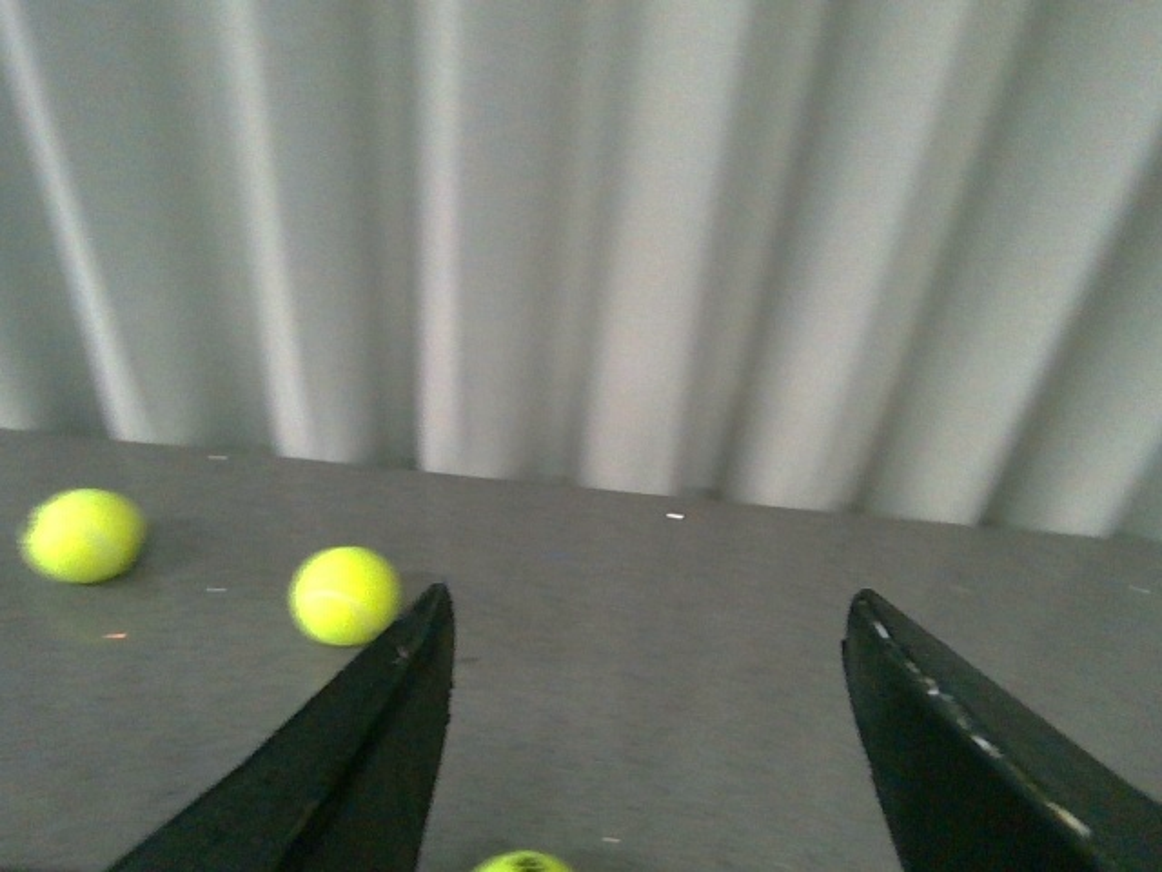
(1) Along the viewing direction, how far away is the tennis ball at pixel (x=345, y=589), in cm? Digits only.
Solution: 47.5
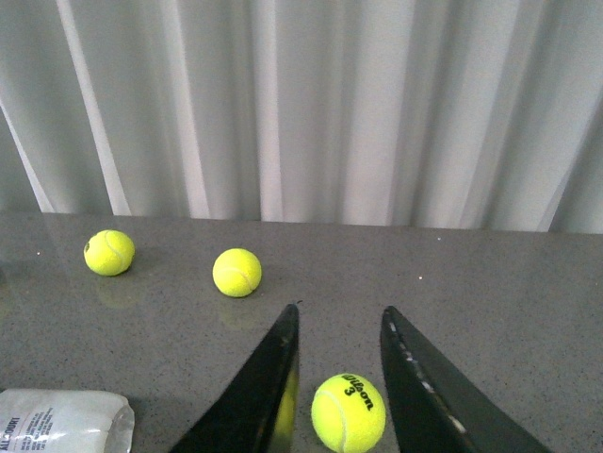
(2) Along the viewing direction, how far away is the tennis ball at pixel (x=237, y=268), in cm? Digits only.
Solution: 50.3
